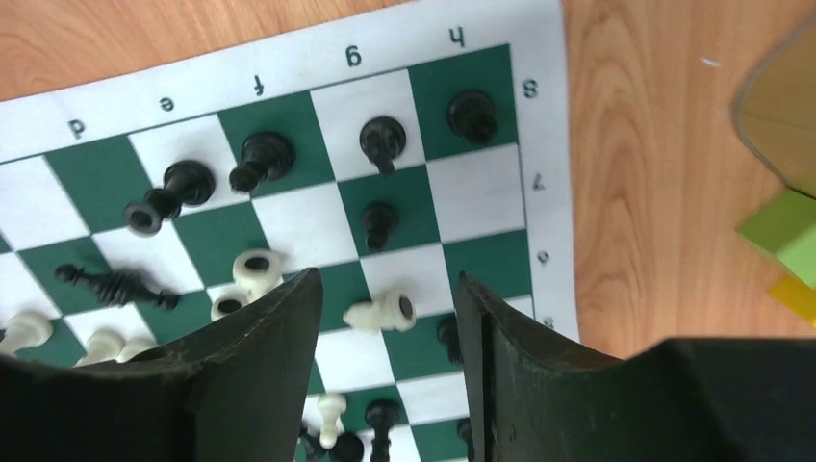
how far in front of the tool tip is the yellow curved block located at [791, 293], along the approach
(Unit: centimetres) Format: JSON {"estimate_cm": 1.5}
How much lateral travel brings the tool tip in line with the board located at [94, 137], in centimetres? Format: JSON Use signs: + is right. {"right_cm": -11.5}
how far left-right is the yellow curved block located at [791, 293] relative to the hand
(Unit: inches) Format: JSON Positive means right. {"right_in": 7.1}
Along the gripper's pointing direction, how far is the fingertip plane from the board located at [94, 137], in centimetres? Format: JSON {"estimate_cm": 4.7}
